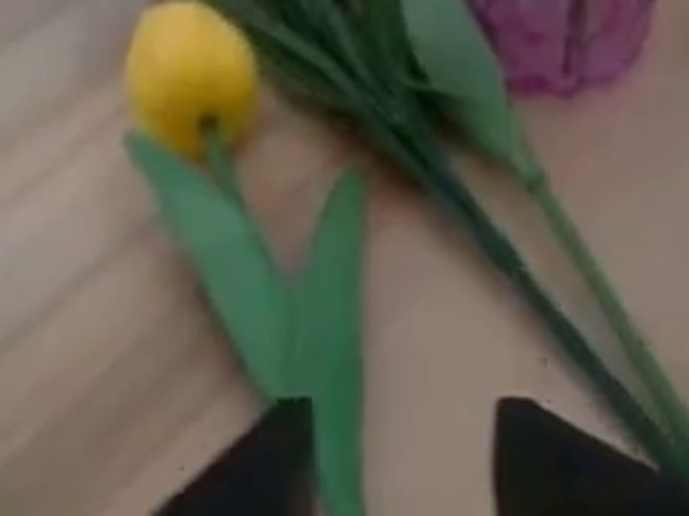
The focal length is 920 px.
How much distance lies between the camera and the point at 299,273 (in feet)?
0.739

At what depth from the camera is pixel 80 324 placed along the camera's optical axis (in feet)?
0.715

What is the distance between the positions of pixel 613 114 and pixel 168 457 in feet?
0.530

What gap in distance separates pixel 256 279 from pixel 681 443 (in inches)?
3.94

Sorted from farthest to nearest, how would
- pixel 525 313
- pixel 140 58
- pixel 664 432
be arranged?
pixel 140 58 → pixel 525 313 → pixel 664 432

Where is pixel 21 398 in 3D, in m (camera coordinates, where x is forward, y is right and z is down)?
(0.203, -0.073, 0.032)

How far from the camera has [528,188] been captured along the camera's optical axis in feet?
0.790

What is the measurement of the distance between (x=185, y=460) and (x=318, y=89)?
0.117m

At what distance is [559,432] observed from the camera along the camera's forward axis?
0.310 ft

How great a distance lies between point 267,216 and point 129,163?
0.151ft

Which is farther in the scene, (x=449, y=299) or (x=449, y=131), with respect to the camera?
(x=449, y=131)

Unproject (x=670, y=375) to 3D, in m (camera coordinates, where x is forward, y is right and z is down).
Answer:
(0.206, 0.073, 0.026)

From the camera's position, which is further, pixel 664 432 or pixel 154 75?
pixel 154 75

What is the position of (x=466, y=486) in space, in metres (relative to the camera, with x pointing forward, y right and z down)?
(0.188, 0.025, 0.047)

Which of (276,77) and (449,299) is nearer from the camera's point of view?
(449,299)

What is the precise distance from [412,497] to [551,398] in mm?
40

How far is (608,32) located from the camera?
258mm

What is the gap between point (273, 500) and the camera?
3.01 inches

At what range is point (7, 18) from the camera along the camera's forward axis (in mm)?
307

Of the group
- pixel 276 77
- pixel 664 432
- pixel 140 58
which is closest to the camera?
pixel 664 432

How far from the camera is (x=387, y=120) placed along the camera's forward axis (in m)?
0.251

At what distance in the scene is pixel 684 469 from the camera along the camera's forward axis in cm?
18.9

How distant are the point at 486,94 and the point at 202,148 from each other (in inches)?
3.04
